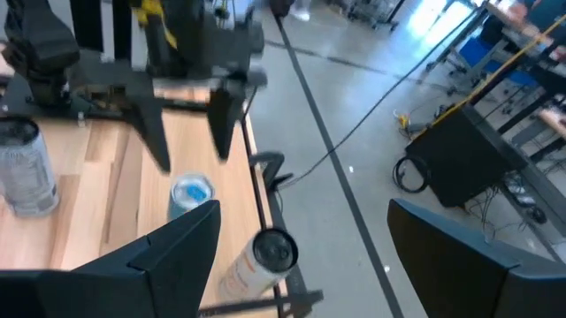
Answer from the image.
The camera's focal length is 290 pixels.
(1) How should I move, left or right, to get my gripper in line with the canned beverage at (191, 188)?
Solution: Left, no doubt.
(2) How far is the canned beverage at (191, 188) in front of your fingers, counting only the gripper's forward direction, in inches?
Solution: Something like 8.5 inches.
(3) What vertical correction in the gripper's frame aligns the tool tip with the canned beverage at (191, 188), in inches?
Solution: You'd move 3.9 inches down.
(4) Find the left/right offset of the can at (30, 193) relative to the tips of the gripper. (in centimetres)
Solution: From here, 34.4 centimetres to the left.
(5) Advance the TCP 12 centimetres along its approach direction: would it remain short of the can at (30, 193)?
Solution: yes
